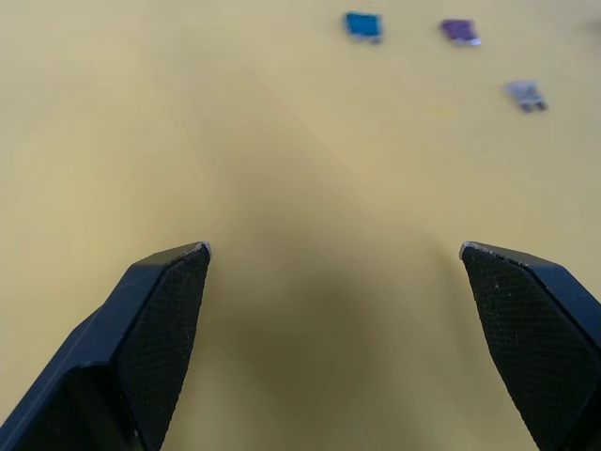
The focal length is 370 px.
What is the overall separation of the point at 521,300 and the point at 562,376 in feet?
0.053

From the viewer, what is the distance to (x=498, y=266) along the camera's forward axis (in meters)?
0.084

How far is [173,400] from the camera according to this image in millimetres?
75

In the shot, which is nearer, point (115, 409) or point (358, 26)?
point (115, 409)

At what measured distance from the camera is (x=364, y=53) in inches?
7.54

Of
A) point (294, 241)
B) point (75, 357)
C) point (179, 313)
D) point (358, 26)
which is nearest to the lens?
point (75, 357)

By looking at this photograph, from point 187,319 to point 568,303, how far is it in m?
0.075

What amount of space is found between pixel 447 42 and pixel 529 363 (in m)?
0.194

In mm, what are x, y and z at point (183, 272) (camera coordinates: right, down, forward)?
(-26, 11, 82)

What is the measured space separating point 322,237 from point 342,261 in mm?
11

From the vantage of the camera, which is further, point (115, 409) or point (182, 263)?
point (182, 263)

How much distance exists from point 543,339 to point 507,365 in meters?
0.016

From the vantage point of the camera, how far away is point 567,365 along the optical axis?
61 millimetres

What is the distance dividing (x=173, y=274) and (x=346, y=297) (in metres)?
0.054

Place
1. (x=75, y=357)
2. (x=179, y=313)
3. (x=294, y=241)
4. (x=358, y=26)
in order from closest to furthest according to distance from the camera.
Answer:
(x=75, y=357)
(x=179, y=313)
(x=294, y=241)
(x=358, y=26)

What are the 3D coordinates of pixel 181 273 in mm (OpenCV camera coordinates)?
(-26, 11, 80)

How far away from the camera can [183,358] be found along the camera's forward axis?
0.264 ft

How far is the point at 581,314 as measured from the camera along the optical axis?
0.201 feet

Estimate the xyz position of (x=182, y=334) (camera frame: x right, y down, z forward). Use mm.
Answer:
(-26, 24, 80)

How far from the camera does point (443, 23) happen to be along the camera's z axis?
0.220m

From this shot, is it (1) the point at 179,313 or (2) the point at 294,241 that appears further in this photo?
(2) the point at 294,241

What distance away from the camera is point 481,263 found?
93 mm

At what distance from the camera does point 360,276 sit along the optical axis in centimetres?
11.6
